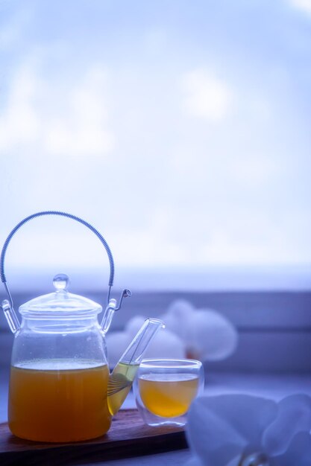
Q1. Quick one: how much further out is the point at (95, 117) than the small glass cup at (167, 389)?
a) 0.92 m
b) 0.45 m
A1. b

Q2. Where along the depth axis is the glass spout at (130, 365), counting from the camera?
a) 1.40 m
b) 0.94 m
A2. b

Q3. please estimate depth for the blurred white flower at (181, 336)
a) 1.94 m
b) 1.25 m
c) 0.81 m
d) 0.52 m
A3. b

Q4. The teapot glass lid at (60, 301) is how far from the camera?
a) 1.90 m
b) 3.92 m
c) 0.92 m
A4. c

